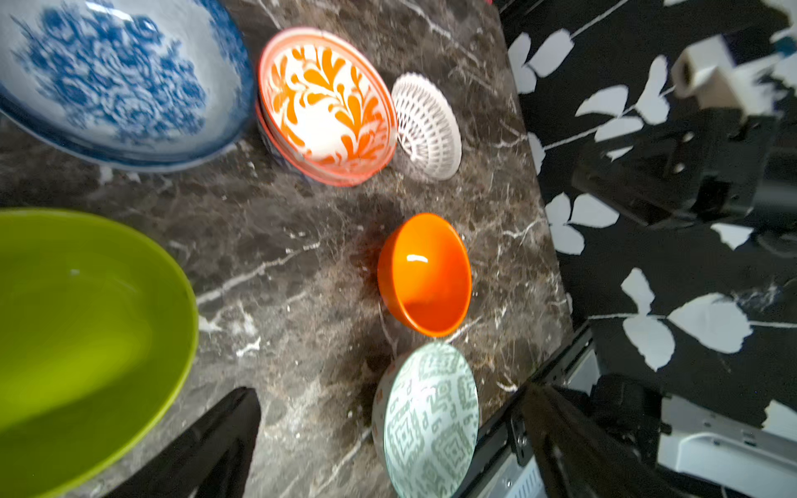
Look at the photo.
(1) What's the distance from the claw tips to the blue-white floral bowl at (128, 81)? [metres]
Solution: roughly 0.227 metres
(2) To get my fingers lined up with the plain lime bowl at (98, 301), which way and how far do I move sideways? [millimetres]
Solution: left: 168 millimetres
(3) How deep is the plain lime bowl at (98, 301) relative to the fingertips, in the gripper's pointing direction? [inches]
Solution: roughly 2.6 inches
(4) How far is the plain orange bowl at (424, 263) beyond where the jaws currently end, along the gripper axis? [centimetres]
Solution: roughly 21.0 centimetres
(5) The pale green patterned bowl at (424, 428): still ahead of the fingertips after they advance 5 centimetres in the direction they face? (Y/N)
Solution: Y
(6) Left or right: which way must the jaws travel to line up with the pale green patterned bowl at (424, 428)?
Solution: right
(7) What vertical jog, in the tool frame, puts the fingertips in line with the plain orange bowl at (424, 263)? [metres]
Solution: down: 0.076 metres
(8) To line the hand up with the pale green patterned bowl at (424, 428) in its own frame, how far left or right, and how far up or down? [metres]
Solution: right: 0.034 metres / down: 0.197 metres
